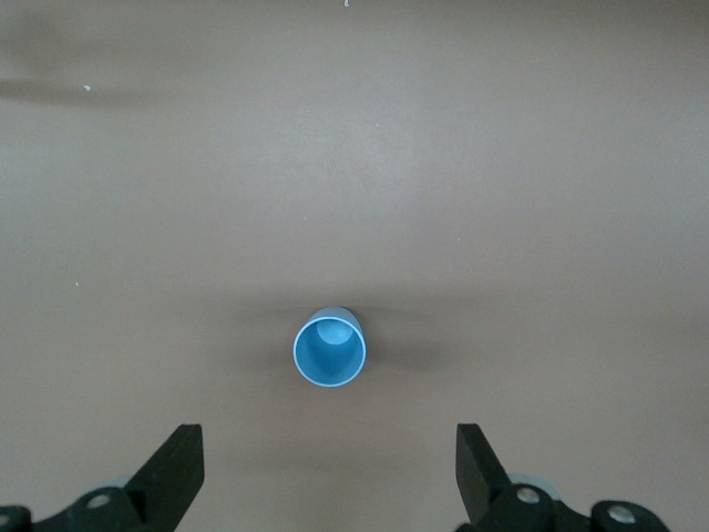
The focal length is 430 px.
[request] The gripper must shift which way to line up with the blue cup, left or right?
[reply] left
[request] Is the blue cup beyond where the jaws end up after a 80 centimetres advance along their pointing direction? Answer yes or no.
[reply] no
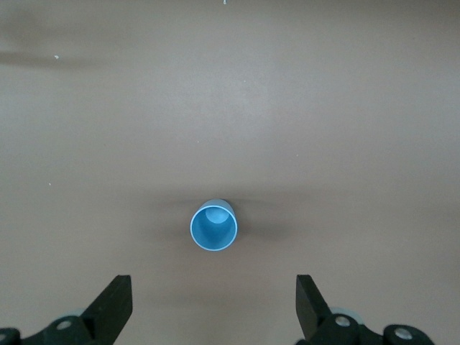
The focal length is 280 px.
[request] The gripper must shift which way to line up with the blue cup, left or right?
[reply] left
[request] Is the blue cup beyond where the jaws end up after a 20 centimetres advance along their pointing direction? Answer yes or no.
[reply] yes
